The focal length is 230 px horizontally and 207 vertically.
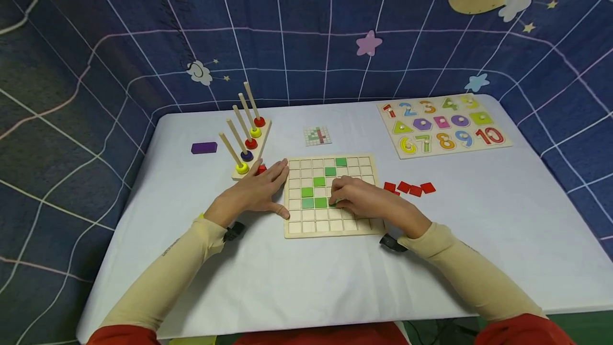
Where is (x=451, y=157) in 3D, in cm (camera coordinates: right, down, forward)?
(34.8, -4.1, 57.8)

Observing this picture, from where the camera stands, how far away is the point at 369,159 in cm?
58.1

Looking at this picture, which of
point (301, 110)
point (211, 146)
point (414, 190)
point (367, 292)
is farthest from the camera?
point (301, 110)

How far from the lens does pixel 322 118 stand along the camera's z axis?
677mm

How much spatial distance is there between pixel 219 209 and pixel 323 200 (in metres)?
0.223

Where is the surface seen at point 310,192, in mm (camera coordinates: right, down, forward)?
(-4, 51, 534)

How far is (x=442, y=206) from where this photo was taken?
0.509 meters

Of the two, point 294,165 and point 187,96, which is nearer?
point 294,165

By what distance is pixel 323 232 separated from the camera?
48.4cm

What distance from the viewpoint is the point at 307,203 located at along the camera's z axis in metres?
0.520

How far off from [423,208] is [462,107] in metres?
0.386

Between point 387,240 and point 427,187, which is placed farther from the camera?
point 427,187

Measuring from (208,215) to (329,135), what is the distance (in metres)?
0.383

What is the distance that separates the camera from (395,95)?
2.337ft

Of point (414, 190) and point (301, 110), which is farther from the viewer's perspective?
point (301, 110)

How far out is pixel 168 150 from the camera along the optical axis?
0.617m

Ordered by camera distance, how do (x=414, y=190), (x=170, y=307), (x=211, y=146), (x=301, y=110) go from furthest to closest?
(x=301, y=110)
(x=211, y=146)
(x=414, y=190)
(x=170, y=307)

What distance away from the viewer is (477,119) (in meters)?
0.639

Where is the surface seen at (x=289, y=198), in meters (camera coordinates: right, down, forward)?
(-0.053, 0.066, 0.528)

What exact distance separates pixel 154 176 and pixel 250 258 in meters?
0.342

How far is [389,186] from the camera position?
0.540 m

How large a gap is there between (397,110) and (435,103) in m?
0.120

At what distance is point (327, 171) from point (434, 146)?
0.288 meters
